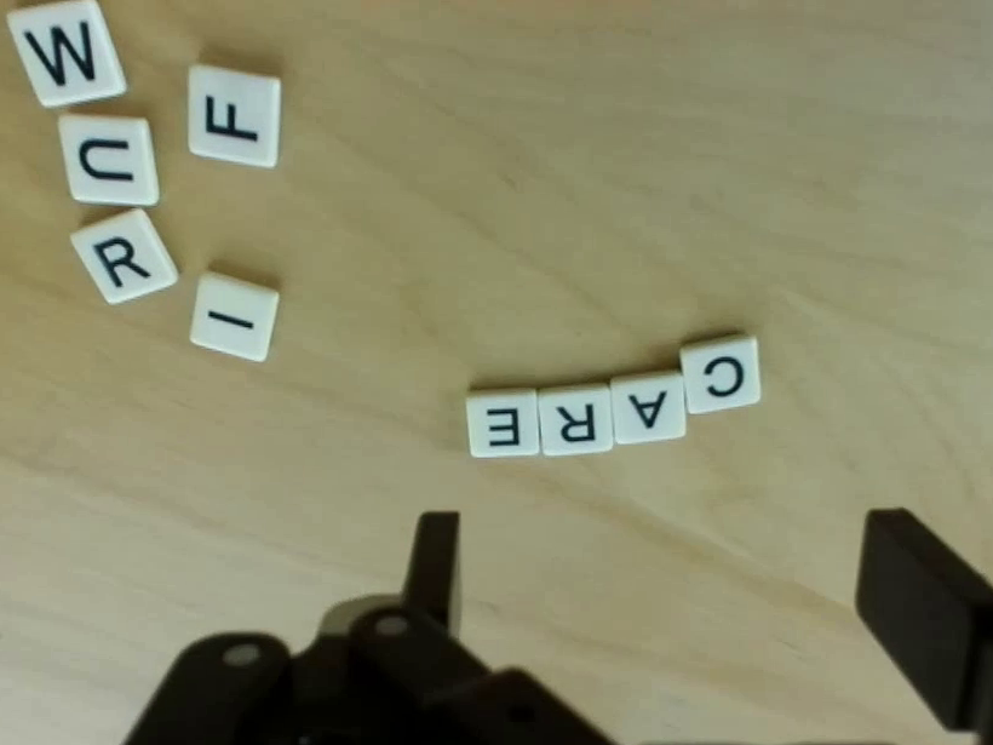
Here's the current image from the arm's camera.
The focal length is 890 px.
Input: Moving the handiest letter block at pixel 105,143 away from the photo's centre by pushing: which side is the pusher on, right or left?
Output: right
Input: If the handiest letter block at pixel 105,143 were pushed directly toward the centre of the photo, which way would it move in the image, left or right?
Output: right
